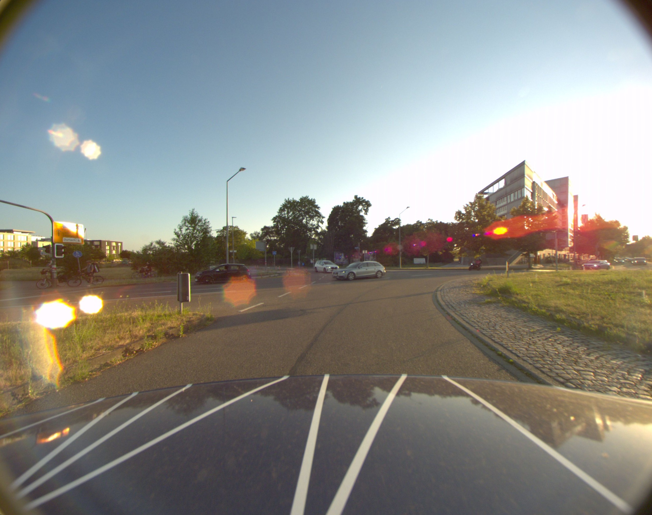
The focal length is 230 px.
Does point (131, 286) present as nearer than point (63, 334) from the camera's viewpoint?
No

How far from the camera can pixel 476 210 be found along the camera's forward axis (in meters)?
39.8

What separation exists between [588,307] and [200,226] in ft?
104

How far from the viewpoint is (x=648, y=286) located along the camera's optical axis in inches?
354

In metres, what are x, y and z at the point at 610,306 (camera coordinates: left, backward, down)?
(-7.36, -5.94, 1.21)

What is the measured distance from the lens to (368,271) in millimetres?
17779

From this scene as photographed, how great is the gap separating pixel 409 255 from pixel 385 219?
50.2 ft

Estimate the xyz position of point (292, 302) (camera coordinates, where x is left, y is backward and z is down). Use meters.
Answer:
(1.40, -9.24, 1.70)

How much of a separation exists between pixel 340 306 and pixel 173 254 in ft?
85.3

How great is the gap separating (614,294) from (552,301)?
3.13 metres

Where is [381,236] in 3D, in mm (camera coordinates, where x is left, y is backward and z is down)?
(-15939, -67398, -7001)

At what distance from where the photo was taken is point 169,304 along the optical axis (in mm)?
9363

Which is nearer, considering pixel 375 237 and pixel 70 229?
pixel 70 229

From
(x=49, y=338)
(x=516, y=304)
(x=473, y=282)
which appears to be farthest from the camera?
(x=473, y=282)

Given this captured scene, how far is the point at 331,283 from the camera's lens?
16167 millimetres

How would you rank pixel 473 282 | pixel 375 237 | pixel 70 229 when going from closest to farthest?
pixel 473 282, pixel 70 229, pixel 375 237

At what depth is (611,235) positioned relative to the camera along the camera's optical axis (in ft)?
158

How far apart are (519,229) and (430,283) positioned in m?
37.5

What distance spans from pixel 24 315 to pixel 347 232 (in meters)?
44.0

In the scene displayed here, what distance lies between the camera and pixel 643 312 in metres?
5.46

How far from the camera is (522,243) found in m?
40.9

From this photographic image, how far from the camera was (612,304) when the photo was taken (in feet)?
20.7

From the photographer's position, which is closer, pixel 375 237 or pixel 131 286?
pixel 131 286
